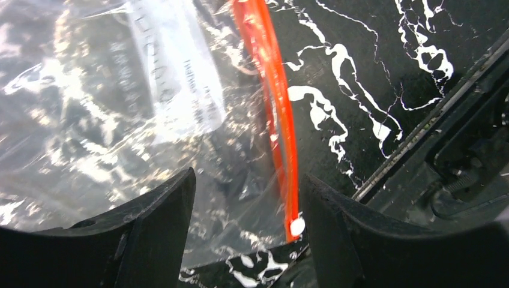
Determine if the bag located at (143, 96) is positioned left of the end effector. Reply YES or NO.
YES
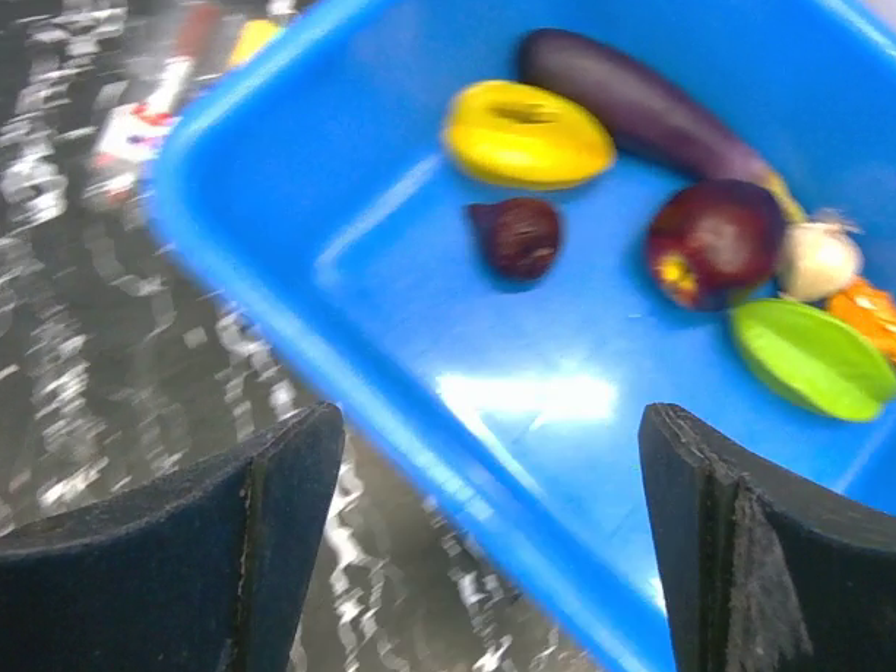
Determine if the purple eggplant located at (662, 127) is positioned left of the end effector. Reply YES or NO.
NO
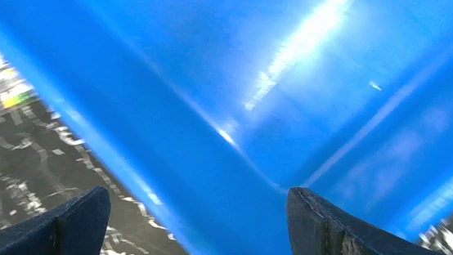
Determine if the blue bin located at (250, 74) is positioned left of the end effector. Reply YES or NO.
NO
